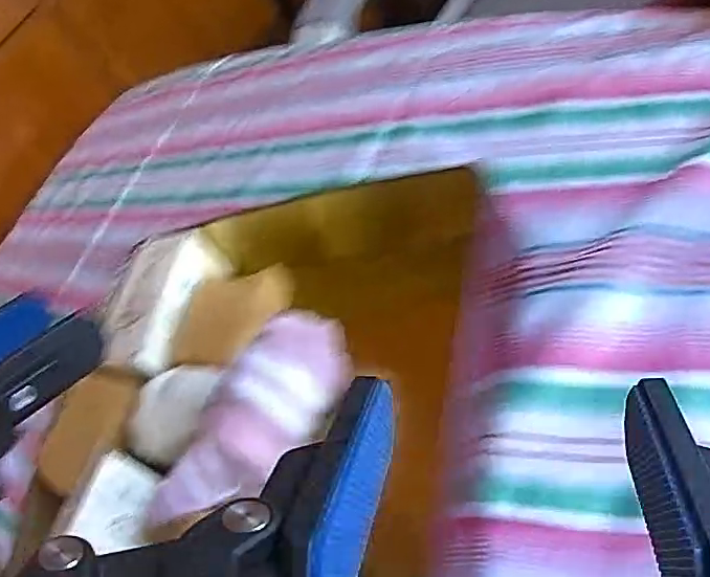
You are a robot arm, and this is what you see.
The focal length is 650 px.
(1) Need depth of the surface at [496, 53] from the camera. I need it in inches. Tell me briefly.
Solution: Along the camera's viewing axis, the surface at [496, 53] is 17 in out.
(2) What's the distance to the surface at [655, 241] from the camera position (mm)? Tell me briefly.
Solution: Looking through the camera, the surface at [655, 241] is about 257 mm away.
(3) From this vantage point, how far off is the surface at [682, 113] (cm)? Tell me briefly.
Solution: In camera coordinates, the surface at [682, 113] has a depth of 29 cm.
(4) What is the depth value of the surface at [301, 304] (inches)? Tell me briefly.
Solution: The z-distance from the camera to the surface at [301, 304] is 15 in.
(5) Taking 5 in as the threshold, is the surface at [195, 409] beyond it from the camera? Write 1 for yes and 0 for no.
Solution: 1
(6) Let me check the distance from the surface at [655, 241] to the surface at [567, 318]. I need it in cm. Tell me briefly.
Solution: The estimated distance from the surface at [567, 318] to the surface at [655, 241] is 5 cm.
